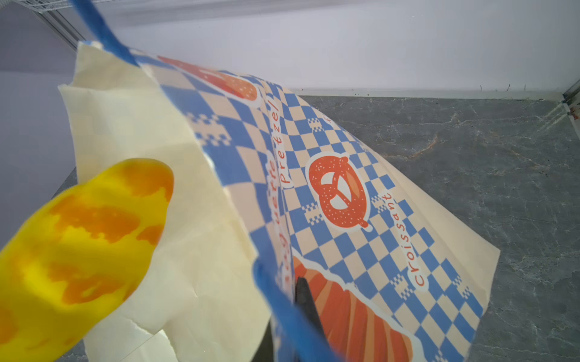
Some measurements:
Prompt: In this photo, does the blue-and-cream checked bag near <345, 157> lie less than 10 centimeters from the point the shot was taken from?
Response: no

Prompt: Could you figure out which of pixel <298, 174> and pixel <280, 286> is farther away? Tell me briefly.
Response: Farther: pixel <298, 174>

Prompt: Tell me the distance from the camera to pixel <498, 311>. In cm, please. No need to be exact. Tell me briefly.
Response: Somewhere near 27 centimeters.

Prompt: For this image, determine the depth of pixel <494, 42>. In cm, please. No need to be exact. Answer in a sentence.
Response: That's 37 centimeters.

